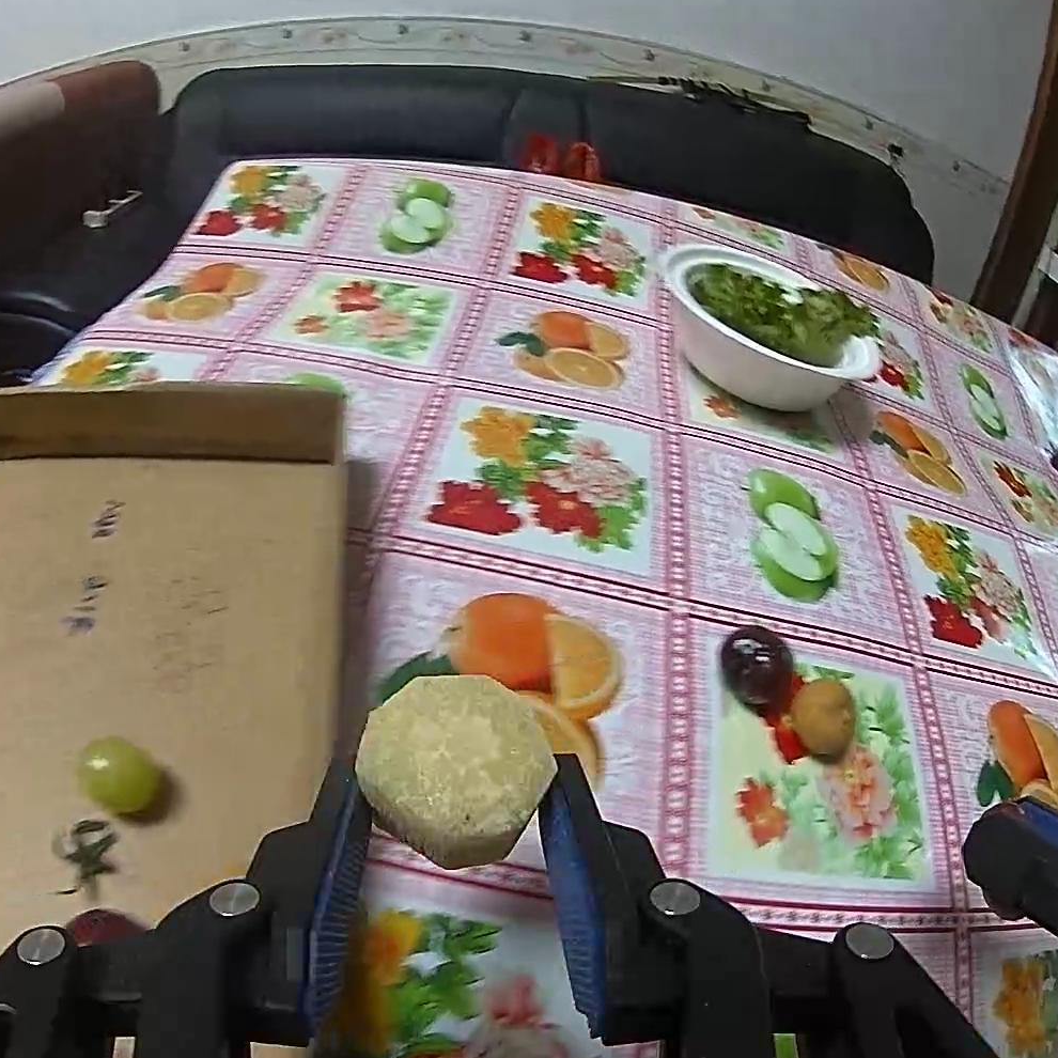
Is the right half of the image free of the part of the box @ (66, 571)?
yes

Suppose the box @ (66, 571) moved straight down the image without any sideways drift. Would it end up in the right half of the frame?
no

